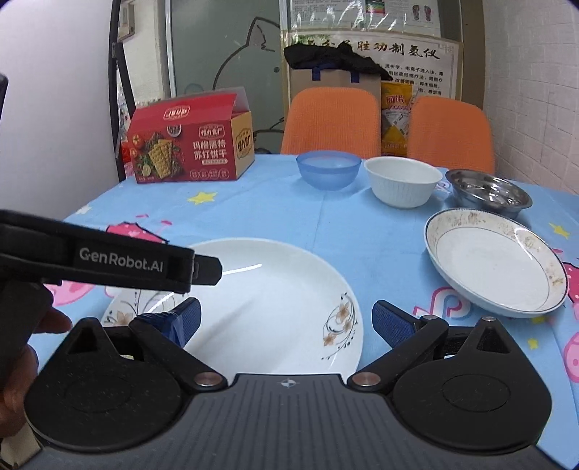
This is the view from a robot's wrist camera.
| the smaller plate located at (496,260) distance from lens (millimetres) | 234 |
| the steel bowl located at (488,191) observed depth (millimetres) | 337 |
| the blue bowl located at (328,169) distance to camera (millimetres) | 366 |
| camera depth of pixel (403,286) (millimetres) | 224 |
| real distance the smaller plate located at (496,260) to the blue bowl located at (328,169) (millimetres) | 249 |
